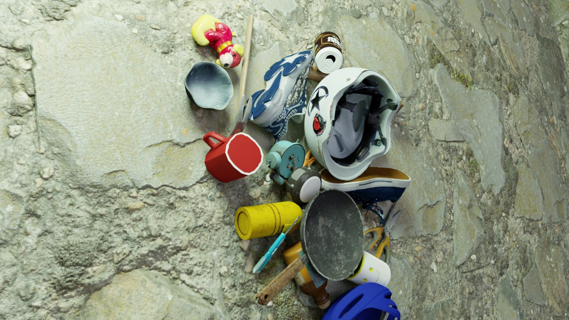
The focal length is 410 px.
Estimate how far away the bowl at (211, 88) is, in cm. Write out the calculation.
Edge pixels: (184, 85), (232, 85)
Actual size across the view ≈ 10.3 cm
Size in pixels = 232 − 184 = 48 px
Distance = focal length × actual size ÷ size in pixels = 410 × 10.3 ÷ 48 = 88.0 cm
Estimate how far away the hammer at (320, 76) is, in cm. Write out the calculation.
Edge pixels: (309, 72), (399, 109)
Actual size across the view ≈ 27.1 cm
Size in pixels = √((399 − 309)² + (109 − 72)²) = 97 px
Distance = focal length × actual size ÷ size in pixels = 410 × 27.1 ÷ 97 = 114.5 cm
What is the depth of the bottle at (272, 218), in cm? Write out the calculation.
Edge pixels: (235, 225), (302, 214)
Actual size across the view ≈ 15.1 cm
Size in pixels = √((302 − 235)² + (225 − 214)²) = 68 px
Distance = focal length × actual size ÷ size in pixels = 410 × 15.1 ÷ 68 = 91.0 cm
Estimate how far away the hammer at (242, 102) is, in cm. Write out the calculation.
Edge pixels: (253, 16), (236, 133)
Actual size across the view ≈ 26.8 cm
Size in pixels = √((253 − 236)² + (133 − 16)²) = 118 px
Distance = focal length × actual size ÷ size in pixels = 410 × 26.8 ÷ 118 = 93.1 cm
